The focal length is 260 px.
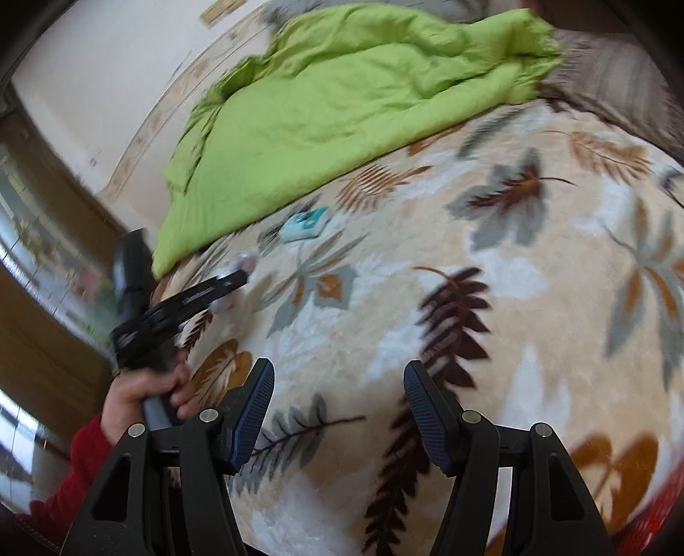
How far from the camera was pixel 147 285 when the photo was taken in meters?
0.189

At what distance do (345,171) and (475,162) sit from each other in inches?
10.01

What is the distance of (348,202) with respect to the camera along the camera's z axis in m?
0.388

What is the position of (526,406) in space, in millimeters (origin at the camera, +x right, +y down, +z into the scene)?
(108, 63, 112)

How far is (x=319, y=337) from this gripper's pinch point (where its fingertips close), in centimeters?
11.8

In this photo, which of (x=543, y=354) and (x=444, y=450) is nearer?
(x=444, y=450)

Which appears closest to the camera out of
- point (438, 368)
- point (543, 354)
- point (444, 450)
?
point (444, 450)

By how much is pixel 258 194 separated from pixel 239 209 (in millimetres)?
68

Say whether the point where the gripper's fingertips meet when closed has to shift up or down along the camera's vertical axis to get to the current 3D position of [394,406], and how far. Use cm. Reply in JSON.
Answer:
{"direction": "down", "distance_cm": 3.7}

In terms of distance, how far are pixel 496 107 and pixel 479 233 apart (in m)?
0.374

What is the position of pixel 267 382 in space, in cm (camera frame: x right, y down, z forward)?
(-3.0, 3.8, 10.7)

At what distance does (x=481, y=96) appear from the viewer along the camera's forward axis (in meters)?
0.321

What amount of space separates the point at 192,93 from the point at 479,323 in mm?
1108

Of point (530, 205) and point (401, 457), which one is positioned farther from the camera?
point (530, 205)

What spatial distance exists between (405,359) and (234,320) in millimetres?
264

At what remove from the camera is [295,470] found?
0.167 meters

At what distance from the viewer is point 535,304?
14.4 cm

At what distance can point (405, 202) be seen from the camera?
30.5cm

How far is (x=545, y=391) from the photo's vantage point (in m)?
0.109

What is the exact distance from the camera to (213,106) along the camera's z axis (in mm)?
557

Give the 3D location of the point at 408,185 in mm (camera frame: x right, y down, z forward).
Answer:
(96, -149, 324)

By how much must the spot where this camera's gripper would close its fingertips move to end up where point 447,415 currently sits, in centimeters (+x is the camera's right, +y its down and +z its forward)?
(3.6, 0.3, -5.3)

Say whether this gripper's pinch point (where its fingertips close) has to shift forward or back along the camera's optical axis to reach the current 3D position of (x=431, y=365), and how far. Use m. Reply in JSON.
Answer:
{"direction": "forward", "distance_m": 0.037}

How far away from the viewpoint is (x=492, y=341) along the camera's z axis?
150mm

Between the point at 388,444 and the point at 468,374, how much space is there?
0.222 feet

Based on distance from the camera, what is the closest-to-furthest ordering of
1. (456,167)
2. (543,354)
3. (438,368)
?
(543,354)
(438,368)
(456,167)
